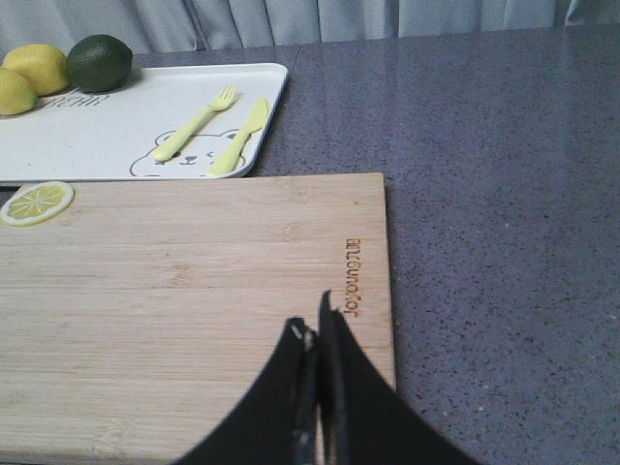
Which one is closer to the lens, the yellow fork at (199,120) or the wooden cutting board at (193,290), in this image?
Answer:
wooden cutting board
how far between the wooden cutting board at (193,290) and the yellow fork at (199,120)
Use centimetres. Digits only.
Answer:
26.1
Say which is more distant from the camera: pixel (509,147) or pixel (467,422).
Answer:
pixel (509,147)
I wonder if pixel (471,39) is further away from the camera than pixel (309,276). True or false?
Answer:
true
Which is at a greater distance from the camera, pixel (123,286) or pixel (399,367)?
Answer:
pixel (123,286)
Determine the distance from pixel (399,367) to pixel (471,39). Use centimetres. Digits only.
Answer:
53.7
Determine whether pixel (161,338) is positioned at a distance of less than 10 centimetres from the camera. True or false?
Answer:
false
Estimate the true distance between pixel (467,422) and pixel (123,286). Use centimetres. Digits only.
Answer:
22.9
